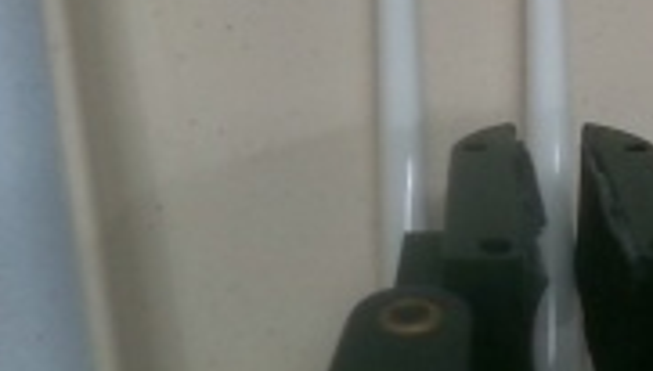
[request] Let me know the depth of pixel (542, 73). Reply in plain English.
[reply] Approximately 11.9cm.
[request] Give me the range from the camera to pixel (344, 293). Reply in plain English.
[reply] Estimated at 10.9cm.
[request] What's the length of the vector from pixel (99, 239) to pixel (344, 293)? Reply in plain English.
[reply] I get 3.3cm.
[request] Let me check the distance from pixel (268, 81) to pixel (640, 127). Reply in plain English.
[reply] They're about 5.9cm apart.
